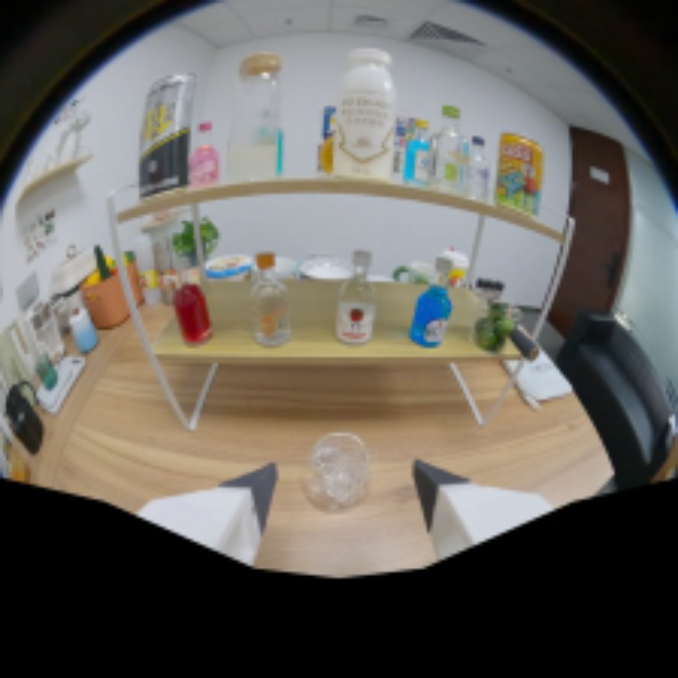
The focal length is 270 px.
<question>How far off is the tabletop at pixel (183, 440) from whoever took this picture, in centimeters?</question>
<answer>33.7 centimeters.</answer>
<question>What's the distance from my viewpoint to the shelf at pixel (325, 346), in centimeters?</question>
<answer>I'd say 28.4 centimeters.</answer>
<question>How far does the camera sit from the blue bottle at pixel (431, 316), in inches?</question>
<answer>10.6 inches, roughly.</answer>
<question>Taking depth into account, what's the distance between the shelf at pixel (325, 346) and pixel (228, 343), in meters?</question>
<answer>Around 0.110 meters.</answer>
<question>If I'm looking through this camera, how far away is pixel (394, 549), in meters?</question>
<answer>Its depth is about 0.234 meters.</answer>
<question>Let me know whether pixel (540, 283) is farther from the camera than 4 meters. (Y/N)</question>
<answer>N</answer>
